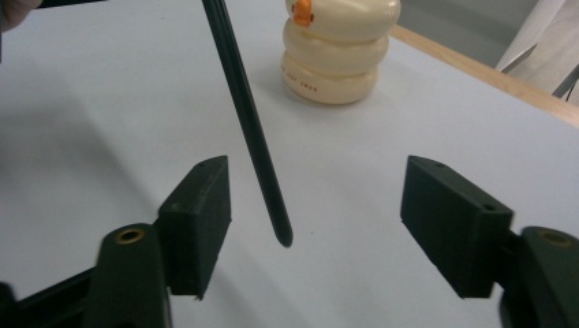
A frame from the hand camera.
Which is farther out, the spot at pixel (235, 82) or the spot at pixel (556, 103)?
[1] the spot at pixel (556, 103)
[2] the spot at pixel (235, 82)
1
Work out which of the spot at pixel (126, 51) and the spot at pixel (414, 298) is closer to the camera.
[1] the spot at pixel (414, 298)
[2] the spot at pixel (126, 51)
1
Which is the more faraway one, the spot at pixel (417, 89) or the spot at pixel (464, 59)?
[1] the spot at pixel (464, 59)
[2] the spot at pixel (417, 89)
1
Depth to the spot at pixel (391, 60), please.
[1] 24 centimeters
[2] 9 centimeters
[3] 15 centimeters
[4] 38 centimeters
4
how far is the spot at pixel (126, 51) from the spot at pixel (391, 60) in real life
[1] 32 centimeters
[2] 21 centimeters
1
